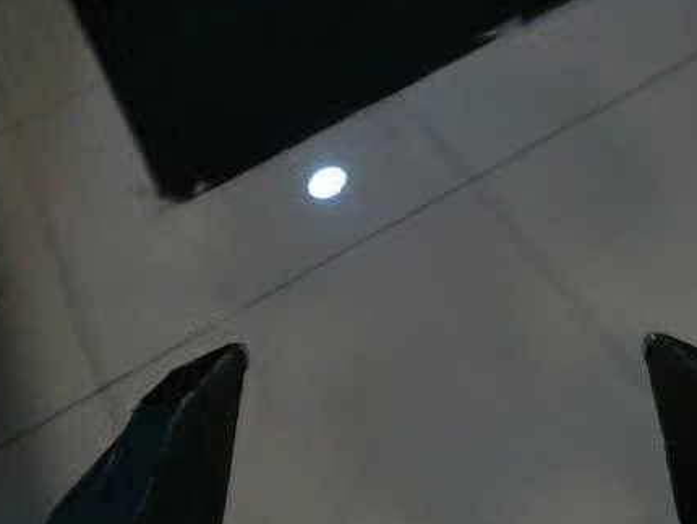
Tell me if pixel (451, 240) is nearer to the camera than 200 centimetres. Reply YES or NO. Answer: YES
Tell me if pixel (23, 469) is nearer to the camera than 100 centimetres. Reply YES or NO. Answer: YES
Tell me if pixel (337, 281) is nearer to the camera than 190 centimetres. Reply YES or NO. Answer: YES
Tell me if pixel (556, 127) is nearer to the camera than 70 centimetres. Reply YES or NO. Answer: NO
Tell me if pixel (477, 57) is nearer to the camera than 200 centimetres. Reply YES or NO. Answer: YES
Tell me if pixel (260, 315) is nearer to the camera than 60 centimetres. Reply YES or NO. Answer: NO
